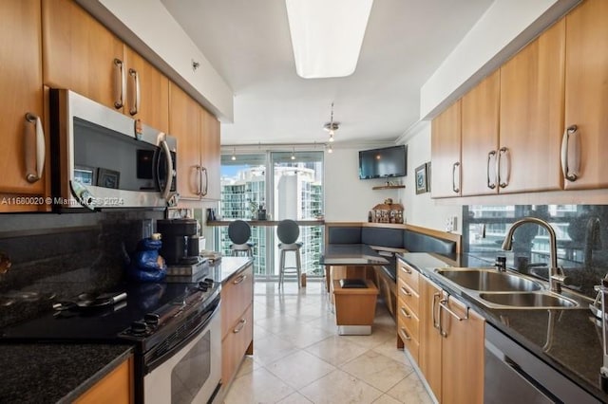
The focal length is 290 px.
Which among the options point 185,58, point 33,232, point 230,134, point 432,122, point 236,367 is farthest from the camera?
point 230,134

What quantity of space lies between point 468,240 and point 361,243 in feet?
7.64

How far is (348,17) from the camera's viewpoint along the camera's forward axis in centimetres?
145

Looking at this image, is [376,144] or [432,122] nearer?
[432,122]

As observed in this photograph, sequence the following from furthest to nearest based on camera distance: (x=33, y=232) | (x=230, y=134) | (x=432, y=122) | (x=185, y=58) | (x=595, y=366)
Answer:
(x=230, y=134) → (x=432, y=122) → (x=185, y=58) → (x=33, y=232) → (x=595, y=366)

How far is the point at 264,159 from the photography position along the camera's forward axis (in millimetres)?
5156

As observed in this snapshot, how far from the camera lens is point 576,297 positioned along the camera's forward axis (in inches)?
54.4

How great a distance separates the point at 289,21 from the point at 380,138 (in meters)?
3.41

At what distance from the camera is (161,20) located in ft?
5.07

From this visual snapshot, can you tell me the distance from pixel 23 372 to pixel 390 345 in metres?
2.73

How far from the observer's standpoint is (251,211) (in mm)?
5086

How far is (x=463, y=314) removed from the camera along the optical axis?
1463 millimetres

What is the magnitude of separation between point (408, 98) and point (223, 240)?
3.89 metres

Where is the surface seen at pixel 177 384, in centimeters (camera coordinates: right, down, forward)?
(-54, 78, 123)

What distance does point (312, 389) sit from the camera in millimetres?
2141

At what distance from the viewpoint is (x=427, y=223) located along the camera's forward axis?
3.50 meters

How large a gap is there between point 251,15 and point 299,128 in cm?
243

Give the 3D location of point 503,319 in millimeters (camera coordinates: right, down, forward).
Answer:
(802, 471, 1146)

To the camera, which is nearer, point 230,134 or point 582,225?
point 582,225

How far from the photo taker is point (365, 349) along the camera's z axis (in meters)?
2.71

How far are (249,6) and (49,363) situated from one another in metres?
1.75

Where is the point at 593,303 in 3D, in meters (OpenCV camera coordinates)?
(1.29, 0.45, 1.28)

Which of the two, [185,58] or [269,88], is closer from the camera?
[185,58]
